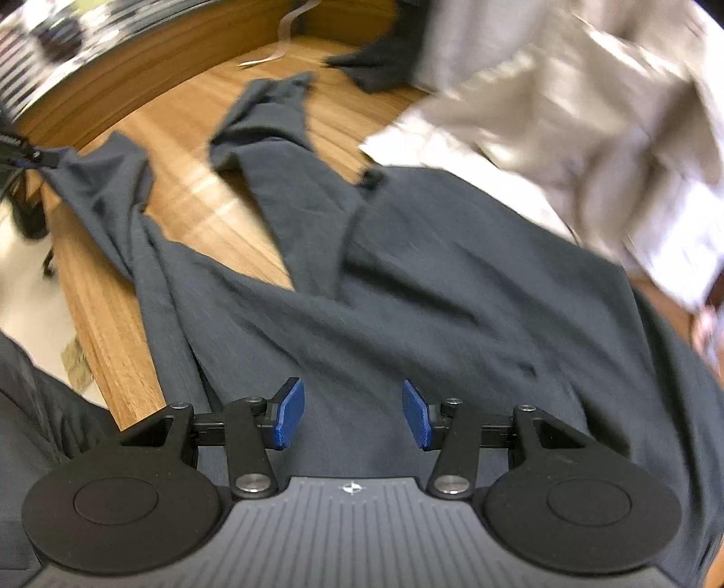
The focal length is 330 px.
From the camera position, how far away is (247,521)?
1.75 inches

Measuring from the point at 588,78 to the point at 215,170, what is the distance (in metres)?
0.377

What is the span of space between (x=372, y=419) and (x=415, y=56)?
17.66 inches

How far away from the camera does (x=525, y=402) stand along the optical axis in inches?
7.42

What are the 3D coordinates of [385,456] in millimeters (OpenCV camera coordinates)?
(21, 96, 200)

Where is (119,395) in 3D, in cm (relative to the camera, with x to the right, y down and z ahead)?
(-18.9, 7.5, 22.2)

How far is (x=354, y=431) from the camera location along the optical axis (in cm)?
20.8

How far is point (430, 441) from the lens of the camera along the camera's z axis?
0.287 ft

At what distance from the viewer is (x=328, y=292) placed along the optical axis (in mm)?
245

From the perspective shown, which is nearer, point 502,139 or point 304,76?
point 502,139

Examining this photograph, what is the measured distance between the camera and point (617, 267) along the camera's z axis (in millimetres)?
221

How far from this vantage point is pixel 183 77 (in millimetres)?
454

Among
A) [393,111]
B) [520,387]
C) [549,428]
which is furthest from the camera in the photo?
[393,111]

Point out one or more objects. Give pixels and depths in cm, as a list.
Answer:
- wooden table (217, 225): 29.6 cm
- dark grey long-sleeved shirt (430, 294): 23.9 cm

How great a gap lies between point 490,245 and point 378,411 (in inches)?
6.13

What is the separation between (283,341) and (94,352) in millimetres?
184

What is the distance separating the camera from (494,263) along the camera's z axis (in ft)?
0.821

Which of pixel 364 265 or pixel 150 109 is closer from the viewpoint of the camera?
pixel 364 265
